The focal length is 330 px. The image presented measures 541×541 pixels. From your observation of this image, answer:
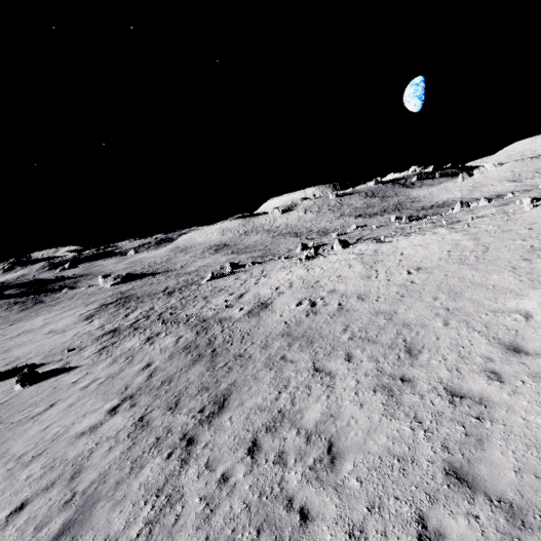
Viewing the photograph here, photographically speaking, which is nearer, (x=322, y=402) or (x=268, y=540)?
(x=268, y=540)

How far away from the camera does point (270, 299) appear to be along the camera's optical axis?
2112 cm

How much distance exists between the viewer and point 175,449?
8.83 metres

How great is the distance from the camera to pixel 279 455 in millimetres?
7426

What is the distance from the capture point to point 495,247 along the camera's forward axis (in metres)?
14.6

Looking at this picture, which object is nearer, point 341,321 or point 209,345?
point 341,321

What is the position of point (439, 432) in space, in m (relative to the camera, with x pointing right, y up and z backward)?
(3.40, -3.24, -6.44)

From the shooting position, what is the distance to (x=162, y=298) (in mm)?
38304

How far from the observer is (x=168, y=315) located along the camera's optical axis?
85.8ft

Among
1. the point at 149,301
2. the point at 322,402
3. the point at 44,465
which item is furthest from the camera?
the point at 149,301

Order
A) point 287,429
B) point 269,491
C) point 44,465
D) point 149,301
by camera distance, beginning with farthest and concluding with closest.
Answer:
point 149,301, point 44,465, point 287,429, point 269,491

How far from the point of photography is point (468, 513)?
4848 mm

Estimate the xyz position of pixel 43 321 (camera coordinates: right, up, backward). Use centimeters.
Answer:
(-2746, -622, -4214)

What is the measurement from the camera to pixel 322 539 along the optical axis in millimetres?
5310

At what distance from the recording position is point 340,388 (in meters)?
9.04

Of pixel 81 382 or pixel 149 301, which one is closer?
pixel 81 382

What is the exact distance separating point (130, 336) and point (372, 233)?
33.0 m

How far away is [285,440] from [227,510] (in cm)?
189

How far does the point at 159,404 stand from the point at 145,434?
1541 mm

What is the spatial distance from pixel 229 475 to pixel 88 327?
29203 mm

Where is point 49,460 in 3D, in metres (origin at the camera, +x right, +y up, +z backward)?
(-6.35, -5.50, -10.12)

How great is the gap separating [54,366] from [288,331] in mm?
15648

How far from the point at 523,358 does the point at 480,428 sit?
2537mm
